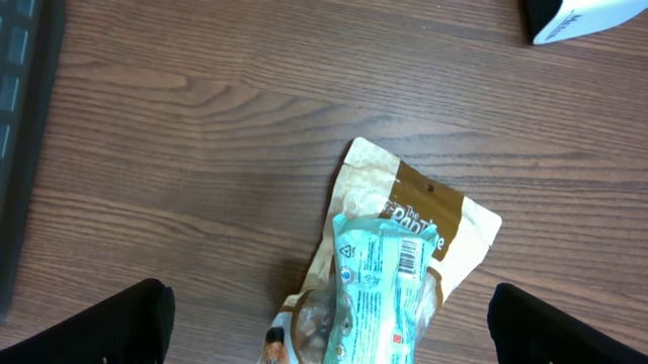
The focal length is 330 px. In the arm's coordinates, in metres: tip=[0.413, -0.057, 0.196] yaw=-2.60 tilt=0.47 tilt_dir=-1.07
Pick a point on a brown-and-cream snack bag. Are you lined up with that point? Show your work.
Brown-and-cream snack bag: pixel (446, 216)
Where the gripper would land: (319, 223)
Error right in the picture ≈ 0.104 m
Error up in the picture ≈ 0.010 m
Picture right, in the arm's axes = (cos(yaw), sin(yaw)) = (cos(-2.60), sin(-2.60)) = (-0.857, -0.516)
Picture up, in the arm's axes = (-sin(yaw), cos(yaw)) = (0.516, -0.857)
Move = error right × picture right + error up × picture up = 0.104 × (-0.857, -0.516) + 0.010 × (0.516, -0.857) = (-0.084, -0.062) m
New position = tip + move = (0.413, -0.057) + (-0.084, -0.062) = (0.329, -0.119) m
Distance to move = √((-0.084)² + (-0.062)²) = 0.104 m
Lined up (within 0.02 m)? 0.104 ≥ 0.02, so no
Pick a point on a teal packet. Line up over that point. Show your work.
Teal packet: pixel (380, 283)
Where the gripper would land: (319, 223)
Error right in the picture ≈ 0.044 m
Error up in the picture ≈ -0.037 m
Picture right, in the arm's axes = (cos(yaw), sin(yaw)) = (cos(-2.60), sin(-2.60)) = (-0.857, -0.516)
Picture up, in the arm's axes = (-sin(yaw), cos(yaw)) = (0.516, -0.857)
Move = error right × picture right + error up × picture up = 0.044 × (-0.857, -0.516) + (-0.037) × (0.516, -0.857) = (-0.057, 0.009) m
New position = tip + move = (0.413, -0.057) + (-0.057, 0.009) = (0.356, -0.048) m
Distance to move = √((-0.057)² + 0.009²) = 0.058 m
Already lined up (within 0.02 m)? 0.058 ≥ 0.02, so no
